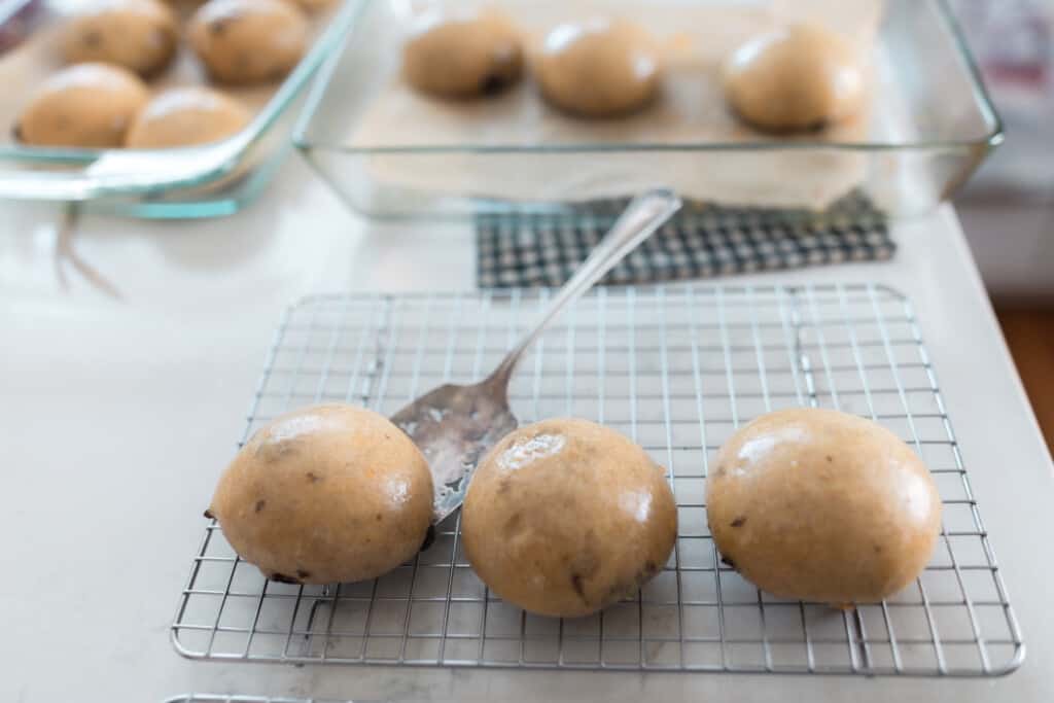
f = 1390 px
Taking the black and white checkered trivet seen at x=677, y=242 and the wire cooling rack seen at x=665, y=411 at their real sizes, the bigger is the wire cooling rack.
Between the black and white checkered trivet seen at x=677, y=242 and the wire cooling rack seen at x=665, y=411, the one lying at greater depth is the black and white checkered trivet.
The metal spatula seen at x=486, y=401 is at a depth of 70.3 centimeters.
